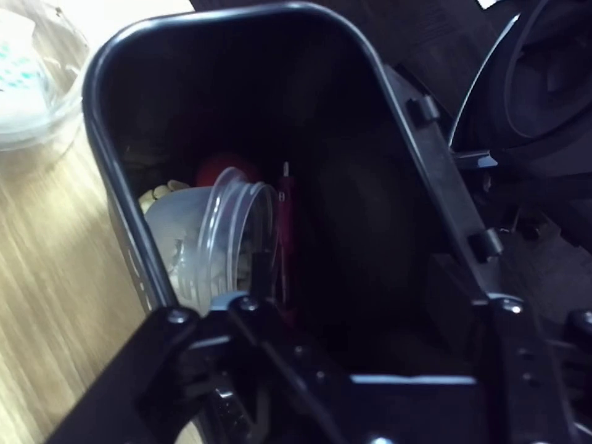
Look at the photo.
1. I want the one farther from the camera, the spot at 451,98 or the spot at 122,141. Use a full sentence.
Of the spot at 451,98 and the spot at 122,141, the more distant from the viewpoint is the spot at 451,98.
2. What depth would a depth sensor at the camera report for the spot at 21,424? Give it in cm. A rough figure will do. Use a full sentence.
The depth of the spot at 21,424 is 25 cm.
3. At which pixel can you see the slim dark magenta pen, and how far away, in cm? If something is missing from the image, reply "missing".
285,221, 27 cm
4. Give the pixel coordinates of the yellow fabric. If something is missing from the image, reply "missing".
missing
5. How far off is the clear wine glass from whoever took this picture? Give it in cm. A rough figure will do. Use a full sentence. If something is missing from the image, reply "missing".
missing
